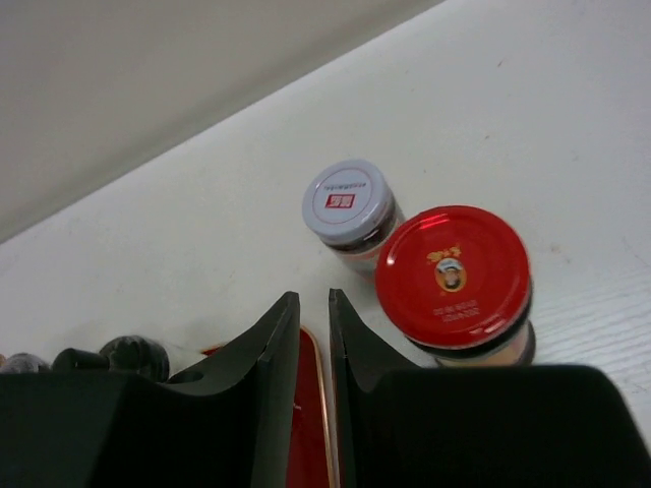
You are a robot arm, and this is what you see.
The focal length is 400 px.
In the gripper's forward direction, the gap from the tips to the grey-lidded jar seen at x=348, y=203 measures 11cm.
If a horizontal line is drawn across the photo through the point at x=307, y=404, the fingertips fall above it.
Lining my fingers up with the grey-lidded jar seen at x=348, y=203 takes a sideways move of 2cm right.
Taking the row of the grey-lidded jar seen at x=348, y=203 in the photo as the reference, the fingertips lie below it.
